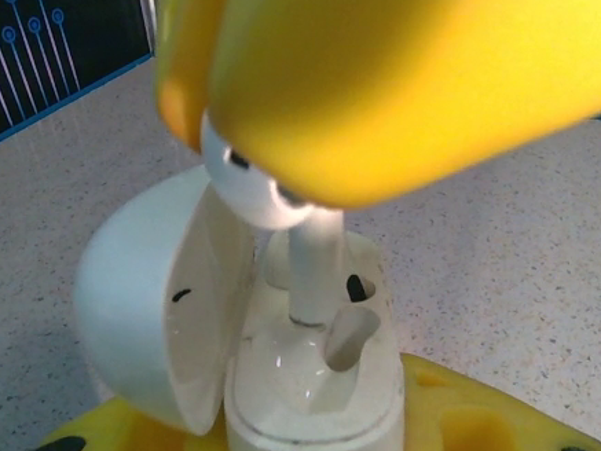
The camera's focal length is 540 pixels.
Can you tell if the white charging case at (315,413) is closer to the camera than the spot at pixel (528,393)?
yes

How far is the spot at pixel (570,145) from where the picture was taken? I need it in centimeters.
~52.2 cm

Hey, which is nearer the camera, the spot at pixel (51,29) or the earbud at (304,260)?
the earbud at (304,260)

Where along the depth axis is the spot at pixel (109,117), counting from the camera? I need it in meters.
~0.604 m

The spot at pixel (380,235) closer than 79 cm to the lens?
yes

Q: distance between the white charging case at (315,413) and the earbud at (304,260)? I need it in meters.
~0.017 m

